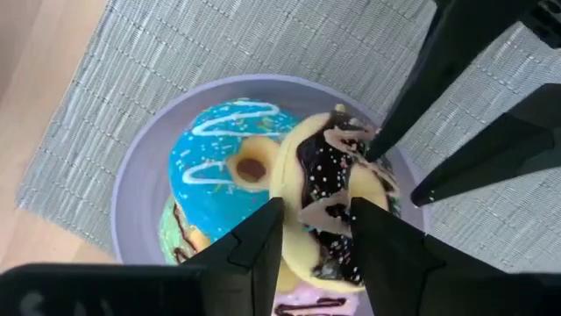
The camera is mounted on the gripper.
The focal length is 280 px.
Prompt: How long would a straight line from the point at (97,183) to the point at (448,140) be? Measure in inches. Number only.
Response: 9.5

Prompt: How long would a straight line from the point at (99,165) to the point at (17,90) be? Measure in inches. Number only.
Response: 2.9

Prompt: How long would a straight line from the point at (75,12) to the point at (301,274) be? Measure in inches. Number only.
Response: 8.4

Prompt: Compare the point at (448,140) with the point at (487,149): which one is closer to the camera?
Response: point at (487,149)

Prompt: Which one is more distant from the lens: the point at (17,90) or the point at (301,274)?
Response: point at (17,90)

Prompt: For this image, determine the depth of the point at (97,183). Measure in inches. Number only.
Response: 8.0

